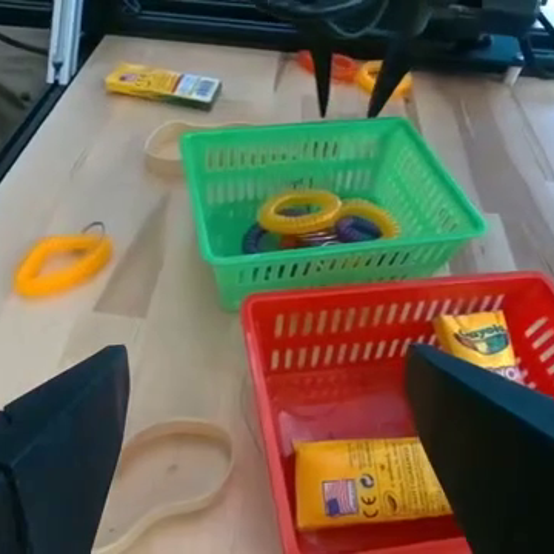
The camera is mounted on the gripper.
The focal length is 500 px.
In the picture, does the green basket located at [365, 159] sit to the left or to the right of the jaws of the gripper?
Right.
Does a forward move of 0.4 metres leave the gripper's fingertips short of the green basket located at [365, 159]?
No.
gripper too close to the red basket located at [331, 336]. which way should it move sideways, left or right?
Left.
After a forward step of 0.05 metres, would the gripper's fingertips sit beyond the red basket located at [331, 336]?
No.
